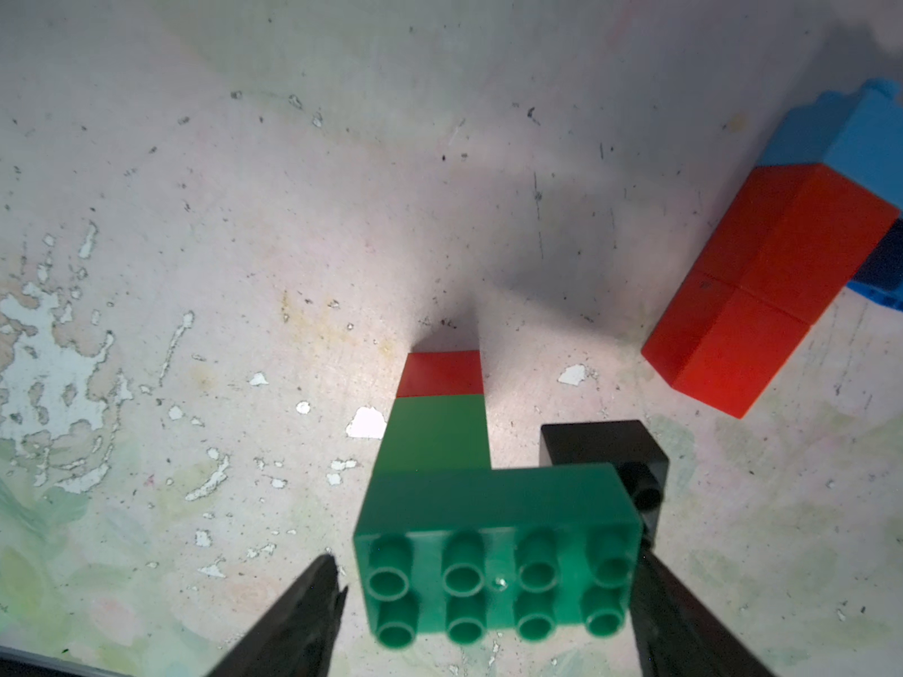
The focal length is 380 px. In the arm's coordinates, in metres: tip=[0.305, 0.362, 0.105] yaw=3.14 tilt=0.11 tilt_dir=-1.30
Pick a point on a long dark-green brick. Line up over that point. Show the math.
Long dark-green brick: pixel (496, 557)
Going straight down, the gripper lands at: (477, 567)
Offset right in the image: about 0.004 m
Offset up in the image: about 0.021 m
Image right, in the arm's axes = (cos(yaw), sin(yaw)) = (cos(3.14), sin(3.14)) = (-1.000, 0.002)
Image up, in the arm's axes = (-sin(yaw), cos(yaw)) = (-0.002, -1.000)
Move = offset right * image right + offset up * image up = 0.004 * (-1.000, 0.002) + 0.021 * (-0.002, -1.000) = (-0.004, -0.021) m
Goal = tip + move = (0.305, 0.362) + (-0.004, -0.021) = (0.301, 0.341) m
Length of the move = sqrt((-0.004)^2 + (-0.021)^2) = 0.021 m
Lined up already (within 0.02 m)? 0.021 >= 0.02, so no
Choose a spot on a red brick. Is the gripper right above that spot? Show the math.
Red brick: pixel (442, 373)
Going straight down, the gripper lands at: (477, 567)
Offset right in the image: about -0.016 m
Offset up in the image: about 0.019 m
Image right, in the arm's axes = (cos(yaw), sin(yaw)) = (cos(3.14), sin(3.14)) = (-1.000, 0.002)
Image up, in the arm's axes = (-sin(yaw), cos(yaw)) = (-0.002, -1.000)
Move = offset right * image right + offset up * image up = -0.016 * (-1.000, 0.002) + 0.019 * (-0.002, -1.000) = (0.016, -0.019) m
Goal = tip + move = (0.305, 0.362) + (0.016, -0.019) = (0.321, 0.343) m
Length of the move = sqrt(0.016^2 + (-0.019)^2) = 0.025 m
Lined up (within 0.02 m)? 0.025 >= 0.02, so no
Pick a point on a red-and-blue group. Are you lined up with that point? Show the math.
Red-and-blue group: pixel (777, 275)
Going straight down, the gripper lands at: (477, 567)
Offset right in the image: about 0.099 m
Offset up in the image: about 0.058 m
Image right, in the arm's axes = (cos(yaw), sin(yaw)) = (cos(3.14), sin(3.14)) = (-1.000, 0.002)
Image up, in the arm's axes = (-sin(yaw), cos(yaw)) = (-0.002, -1.000)
Move = offset right * image right + offset up * image up = 0.099 * (-1.000, 0.002) + 0.058 * (-0.002, -1.000) = (-0.099, -0.058) m
Goal = tip + move = (0.305, 0.362) + (-0.099, -0.058) = (0.206, 0.304) m
Length of the move = sqrt((-0.099)^2 + (-0.058)^2) = 0.115 m
Lined up (within 0.02 m)? 0.115 >= 0.02, so no
